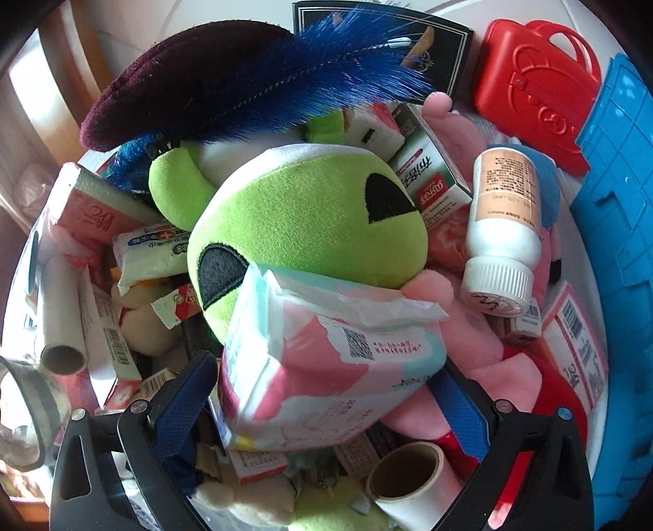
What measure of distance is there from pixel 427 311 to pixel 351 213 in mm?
50

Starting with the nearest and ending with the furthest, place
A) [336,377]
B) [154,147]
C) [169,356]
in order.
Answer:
[336,377] < [154,147] < [169,356]

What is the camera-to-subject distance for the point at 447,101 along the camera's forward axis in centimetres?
17.9

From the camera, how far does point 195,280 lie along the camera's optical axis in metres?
0.12

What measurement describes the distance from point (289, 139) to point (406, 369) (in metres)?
0.15

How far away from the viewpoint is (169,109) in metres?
0.11

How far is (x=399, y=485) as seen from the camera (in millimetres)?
106

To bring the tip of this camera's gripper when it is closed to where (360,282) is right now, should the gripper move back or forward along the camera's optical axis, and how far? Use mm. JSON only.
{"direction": "back", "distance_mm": 26}

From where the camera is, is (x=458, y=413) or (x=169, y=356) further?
(x=169, y=356)

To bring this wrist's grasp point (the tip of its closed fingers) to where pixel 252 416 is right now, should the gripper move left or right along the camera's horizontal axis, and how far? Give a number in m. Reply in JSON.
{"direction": "left", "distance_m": 0.024}

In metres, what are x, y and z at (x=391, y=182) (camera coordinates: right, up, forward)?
(0.035, 0.048, 0.119)

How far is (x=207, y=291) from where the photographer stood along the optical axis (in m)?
0.11

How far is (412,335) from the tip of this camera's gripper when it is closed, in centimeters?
5.8

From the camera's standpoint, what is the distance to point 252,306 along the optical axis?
0.07 m

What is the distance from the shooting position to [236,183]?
10.2 cm

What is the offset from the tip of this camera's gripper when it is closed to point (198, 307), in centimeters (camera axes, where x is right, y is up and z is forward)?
(-8.5, 1.6, 2.4)

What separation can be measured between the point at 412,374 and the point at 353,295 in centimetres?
3.4

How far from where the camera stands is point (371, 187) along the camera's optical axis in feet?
0.36

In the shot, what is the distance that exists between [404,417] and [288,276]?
0.297 feet

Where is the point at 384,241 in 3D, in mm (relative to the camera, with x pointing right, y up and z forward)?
(27, 15, 107)

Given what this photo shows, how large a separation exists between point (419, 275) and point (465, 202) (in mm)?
65

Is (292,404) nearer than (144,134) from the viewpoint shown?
Yes

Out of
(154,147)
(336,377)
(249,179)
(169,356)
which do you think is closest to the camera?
(336,377)

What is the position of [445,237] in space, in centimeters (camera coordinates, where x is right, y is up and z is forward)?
(8.3, 2.6, 15.6)

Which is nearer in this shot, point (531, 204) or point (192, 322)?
point (531, 204)

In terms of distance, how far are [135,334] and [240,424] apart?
0.14m

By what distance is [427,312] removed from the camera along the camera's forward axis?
90mm
